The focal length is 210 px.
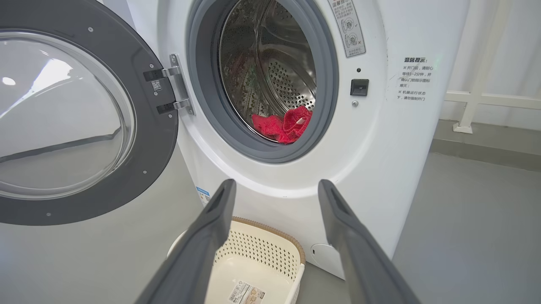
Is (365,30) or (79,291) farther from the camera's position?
(79,291)

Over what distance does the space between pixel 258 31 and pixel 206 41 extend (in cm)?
22.3

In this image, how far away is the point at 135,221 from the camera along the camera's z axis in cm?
72.9

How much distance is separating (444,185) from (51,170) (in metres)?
1.040

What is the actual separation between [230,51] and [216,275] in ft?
1.821

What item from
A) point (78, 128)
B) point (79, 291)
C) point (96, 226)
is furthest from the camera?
point (96, 226)

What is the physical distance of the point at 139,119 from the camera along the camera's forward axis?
42.4 cm

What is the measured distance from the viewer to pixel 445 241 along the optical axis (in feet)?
1.693

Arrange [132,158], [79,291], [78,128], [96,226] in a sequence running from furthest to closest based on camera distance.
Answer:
[96,226] → [79,291] → [132,158] → [78,128]

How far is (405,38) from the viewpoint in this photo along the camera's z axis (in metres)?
0.203

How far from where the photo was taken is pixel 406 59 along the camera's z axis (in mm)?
210

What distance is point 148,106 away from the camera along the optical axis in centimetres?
43.1

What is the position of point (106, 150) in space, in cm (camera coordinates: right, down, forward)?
(-33.0, -0.1, 41.2)

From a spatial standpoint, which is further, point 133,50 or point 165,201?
point 165,201

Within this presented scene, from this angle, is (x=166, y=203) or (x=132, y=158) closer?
(x=132, y=158)

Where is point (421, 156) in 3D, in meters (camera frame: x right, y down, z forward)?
(0.181, 0.005, 0.245)

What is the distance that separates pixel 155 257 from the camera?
0.589 meters

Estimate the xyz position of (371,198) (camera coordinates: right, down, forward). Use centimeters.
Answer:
(15.2, 7.0, 31.1)

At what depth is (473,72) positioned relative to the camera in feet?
2.381

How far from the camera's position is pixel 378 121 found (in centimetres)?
25.9

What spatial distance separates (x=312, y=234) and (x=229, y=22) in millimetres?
474

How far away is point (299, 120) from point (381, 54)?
210 mm

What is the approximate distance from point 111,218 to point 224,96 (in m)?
0.666
